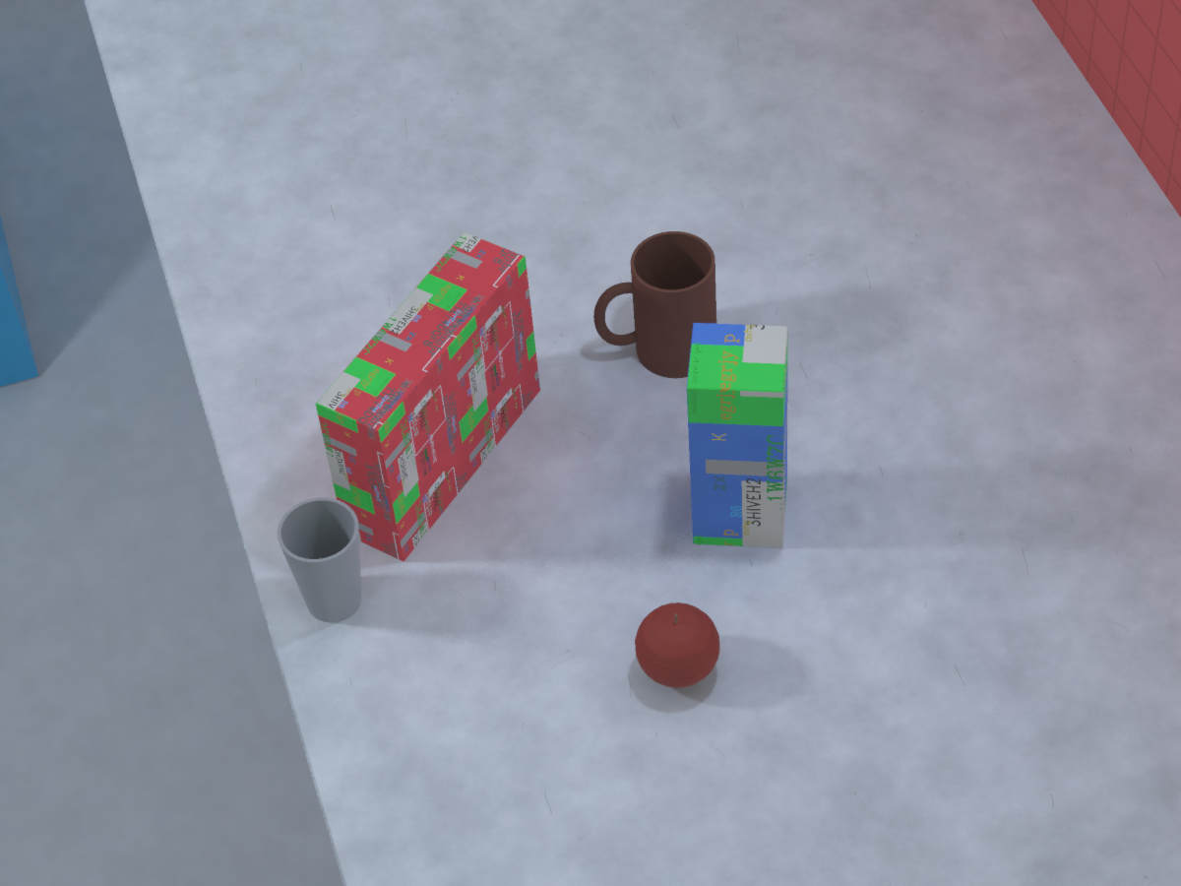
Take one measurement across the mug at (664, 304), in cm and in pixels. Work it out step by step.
True size ≈ 11.3 cm
Opposite edges: (636, 347), (706, 243)
Apparent size = √((706 − 636)² + (347 − 243)²) = 125 px
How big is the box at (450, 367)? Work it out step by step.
True size ≈ 24.6 cm
Opposite edges: (343, 502), (527, 272)
Apparent size = √((527 − 343)² + (502 − 272)²) = 295 px
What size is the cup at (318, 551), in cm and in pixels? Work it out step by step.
True size ≈ 10.3 cm
Opposite edges: (316, 498), (322, 620)
Apparent size = √((322 − 316)² + (620 − 498)²) = 122 px
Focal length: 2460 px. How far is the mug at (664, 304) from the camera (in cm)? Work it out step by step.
Depth = focal length × true size / apparent size = 2460 × 11.3 / 125 = 222.4 cm
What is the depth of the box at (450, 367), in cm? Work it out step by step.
Depth = focal length × true size / apparent size = 2460 × 24.6 / 295 = 205.1 cm
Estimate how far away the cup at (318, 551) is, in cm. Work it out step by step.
Depth = focal length × true size / apparent size = 2460 × 10.3 / 122 = 207.7 cm
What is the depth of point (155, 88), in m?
2.470
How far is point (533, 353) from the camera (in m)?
2.141
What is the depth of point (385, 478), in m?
1.987
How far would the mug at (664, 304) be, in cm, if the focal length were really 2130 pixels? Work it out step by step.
Depth = focal length × true size / apparent size = 2130 × 11.3 / 125 = 192.6 cm
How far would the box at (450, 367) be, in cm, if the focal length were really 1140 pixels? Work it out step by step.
Depth = focal length × true size / apparent size = 1140 × 24.6 / 295 = 95.1 cm
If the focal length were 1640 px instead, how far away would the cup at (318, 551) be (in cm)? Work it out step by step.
Depth = focal length × true size / apparent size = 1640 × 10.3 / 122 = 138.5 cm
